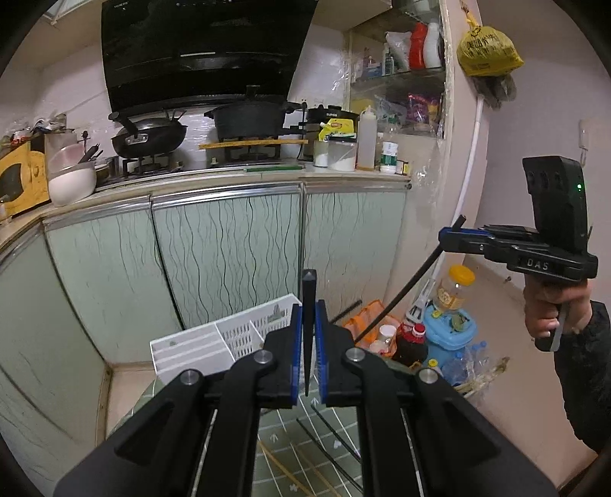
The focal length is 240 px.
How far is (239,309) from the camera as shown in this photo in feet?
2.629

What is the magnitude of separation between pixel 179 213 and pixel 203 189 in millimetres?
97

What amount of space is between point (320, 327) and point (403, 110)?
1.068 meters

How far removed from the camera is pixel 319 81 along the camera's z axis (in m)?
1.029

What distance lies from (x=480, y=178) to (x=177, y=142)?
1.217 metres

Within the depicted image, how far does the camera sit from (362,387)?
64 millimetres

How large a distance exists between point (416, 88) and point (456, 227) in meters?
0.908

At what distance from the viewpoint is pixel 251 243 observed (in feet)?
2.324

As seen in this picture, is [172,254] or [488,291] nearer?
[172,254]

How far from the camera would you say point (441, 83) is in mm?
589

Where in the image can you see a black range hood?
[202, 49]

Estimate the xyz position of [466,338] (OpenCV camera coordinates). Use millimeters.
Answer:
(659, 347, 759)

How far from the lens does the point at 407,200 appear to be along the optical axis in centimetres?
85.6

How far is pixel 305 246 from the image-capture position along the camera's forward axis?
77.2 centimetres

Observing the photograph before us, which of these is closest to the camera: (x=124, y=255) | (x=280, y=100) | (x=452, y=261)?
(x=124, y=255)

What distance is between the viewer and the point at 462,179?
0.690 meters

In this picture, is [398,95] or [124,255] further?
[398,95]

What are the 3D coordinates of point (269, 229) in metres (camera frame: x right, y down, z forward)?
(-0.112, -0.078, 0.710)

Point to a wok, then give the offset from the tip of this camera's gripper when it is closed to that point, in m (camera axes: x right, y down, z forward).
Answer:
(149, 135), offset (-0.526, -0.433, 0.454)

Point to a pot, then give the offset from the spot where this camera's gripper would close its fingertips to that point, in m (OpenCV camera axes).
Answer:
[248, 118], offset (-0.207, -0.524, 0.598)
